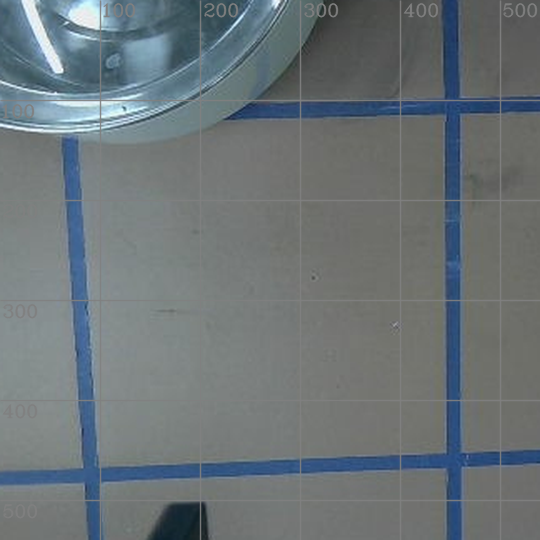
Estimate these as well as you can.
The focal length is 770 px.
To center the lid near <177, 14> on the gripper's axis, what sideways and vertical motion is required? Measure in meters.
left 0.112m / up 0.143m
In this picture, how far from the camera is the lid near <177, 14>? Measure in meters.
0.377m
